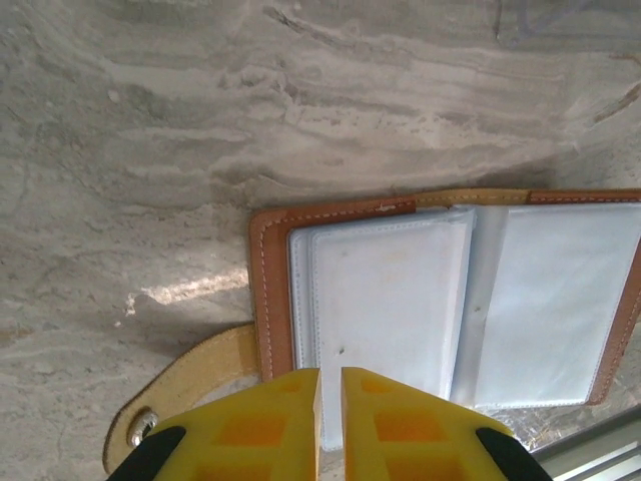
Figure out whether the open card holder near (x=381, y=291) lies left or right of the hand.
Confirmed: right.
Along the tool's pointing axis, how far past the tip is the open card holder near (x=381, y=291)? (in centimetres)
Around 4.4 centimetres forward.
